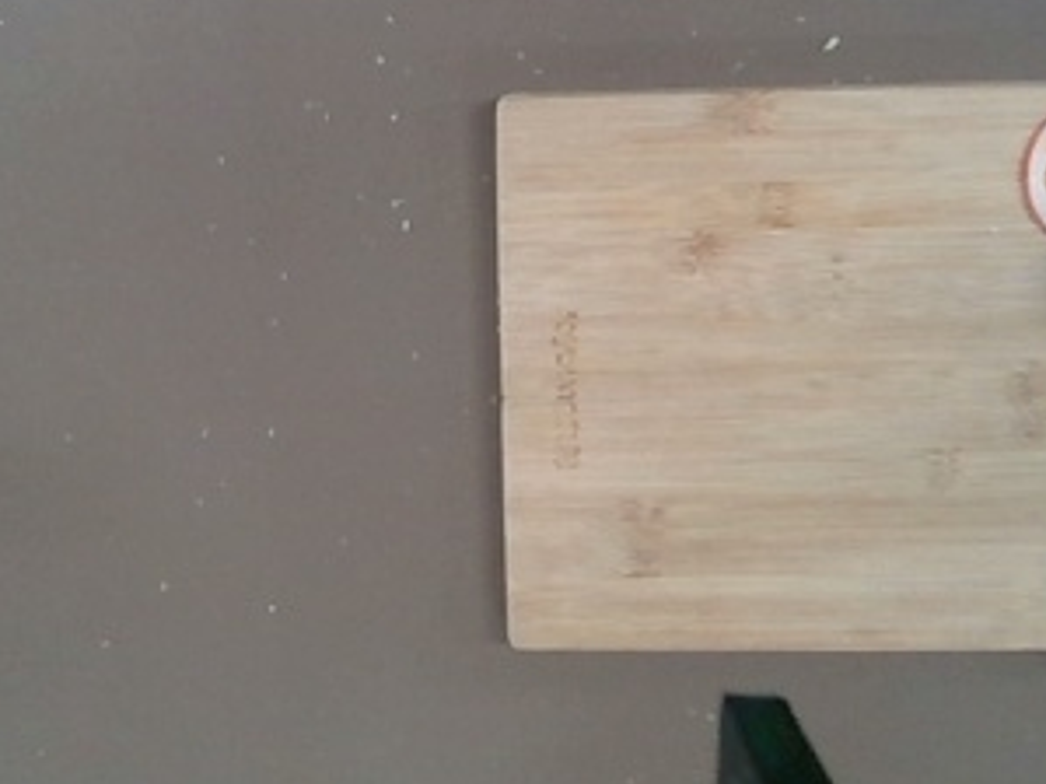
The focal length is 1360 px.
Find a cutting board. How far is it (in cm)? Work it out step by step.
Position in the image: (788, 313)
Endpoints: (927, 89), (927, 649)
Apparent span = 649 - 89 = 560 px
Physical span ≈ 23.6 cm
Depth = focal length * physical span / apparent span = 1360 * 23.6 / 560 = 57.3 cm
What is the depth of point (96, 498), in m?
0.60
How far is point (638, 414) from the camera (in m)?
0.56
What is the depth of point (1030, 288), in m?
0.53
